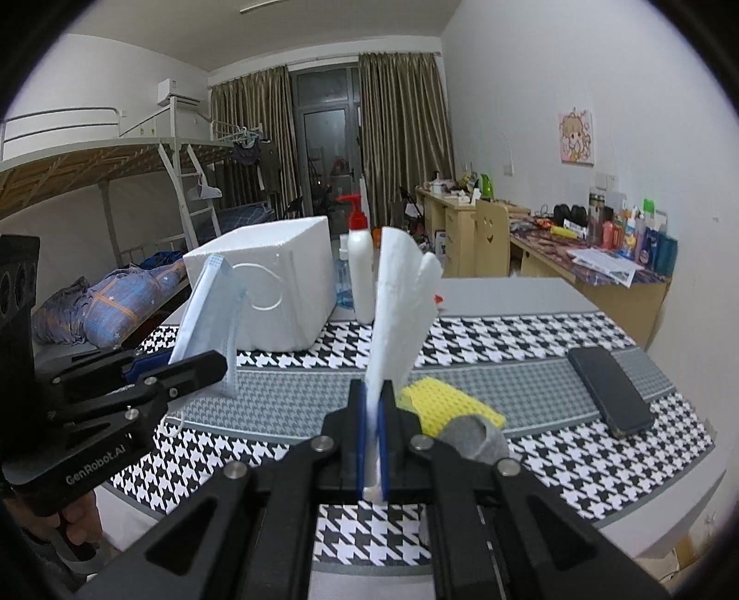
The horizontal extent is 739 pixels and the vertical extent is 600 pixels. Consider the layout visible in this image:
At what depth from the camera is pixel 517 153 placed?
1.644 m

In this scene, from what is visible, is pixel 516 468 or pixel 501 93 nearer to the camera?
pixel 516 468

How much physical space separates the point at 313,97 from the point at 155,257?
3043 millimetres

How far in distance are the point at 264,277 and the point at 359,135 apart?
148.37 inches

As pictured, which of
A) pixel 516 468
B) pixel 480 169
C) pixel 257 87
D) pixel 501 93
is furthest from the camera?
pixel 257 87

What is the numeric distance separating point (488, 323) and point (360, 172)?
144.90 inches

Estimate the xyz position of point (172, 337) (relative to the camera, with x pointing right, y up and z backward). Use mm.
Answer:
(-382, -44, -449)

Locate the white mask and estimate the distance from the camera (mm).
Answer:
(397,314), 124 mm

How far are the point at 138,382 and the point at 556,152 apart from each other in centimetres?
189.0

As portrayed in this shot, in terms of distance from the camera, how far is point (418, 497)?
6.7 cm

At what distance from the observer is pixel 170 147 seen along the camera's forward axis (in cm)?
137.0

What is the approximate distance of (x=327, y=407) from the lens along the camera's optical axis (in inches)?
11.78

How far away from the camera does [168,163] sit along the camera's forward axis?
1300 millimetres

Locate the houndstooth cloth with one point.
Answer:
[531,333]

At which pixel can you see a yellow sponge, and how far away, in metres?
(451, 406), 0.261 metres

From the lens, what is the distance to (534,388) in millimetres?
289

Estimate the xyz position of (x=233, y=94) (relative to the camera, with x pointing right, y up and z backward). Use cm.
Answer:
(-191.3, 309.5, -273.6)

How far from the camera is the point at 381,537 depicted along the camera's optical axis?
0.551ft

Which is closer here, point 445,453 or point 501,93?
point 445,453

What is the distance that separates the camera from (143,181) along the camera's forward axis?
1968 millimetres
